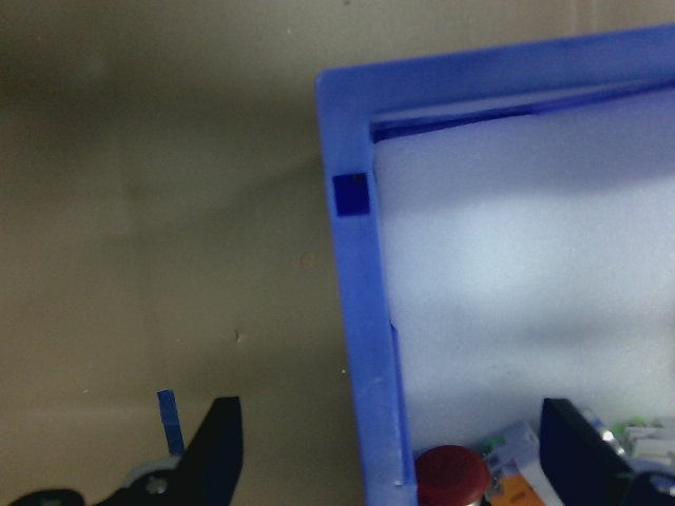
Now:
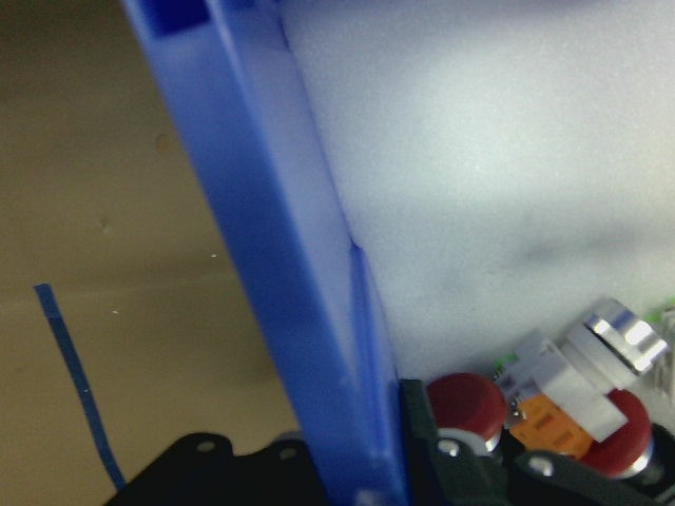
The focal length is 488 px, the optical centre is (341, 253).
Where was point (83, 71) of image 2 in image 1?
[245, 192]
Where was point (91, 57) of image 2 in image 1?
[254, 180]
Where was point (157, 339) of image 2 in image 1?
[271, 455]
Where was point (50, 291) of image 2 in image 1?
[172, 398]
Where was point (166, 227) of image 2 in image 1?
[298, 341]
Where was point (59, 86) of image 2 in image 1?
[219, 205]
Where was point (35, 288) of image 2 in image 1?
[157, 394]
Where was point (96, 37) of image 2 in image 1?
[262, 163]
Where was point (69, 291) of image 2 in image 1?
[190, 399]
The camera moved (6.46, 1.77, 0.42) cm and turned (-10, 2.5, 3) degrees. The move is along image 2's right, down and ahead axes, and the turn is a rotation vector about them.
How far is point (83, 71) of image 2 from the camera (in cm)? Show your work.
Match in image 1: (245, 192)
Lens distortion: small
With the camera's turn undone = (245, 192) rotated by (10, -2.5, -3) degrees = (213, 108)
Shift in x = 213 - 83 = 130 px
Pixels from centre = 213 - 341 = -128 px
Depth = (focal length · move right - pixels from centre · move ahead) / shift = (488 · 6.46 - (-128) · 0.42) / 130 = (3152.48 - (-53.76)) / 130 = 3206.24 / 130 = 24.7 cm
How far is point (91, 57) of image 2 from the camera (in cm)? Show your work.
Match in image 1: (254, 180)
Lens distortion: small
With the camera's turn undone = (254, 180) rotated by (10, -2.5, -3) degrees = (221, 94)
Shift in x = 221 - 91 = 130 px
Pixels from centre = 221 - 341 = -120 px
Depth = (focal length · move right - pixels from centre · move ahead) / shift = (488 · 6.46 - (-120) · 0.42) / 130 = (3152.48 - (-50.4)) / 130 = 3202.88 / 130 = 24.6 cm
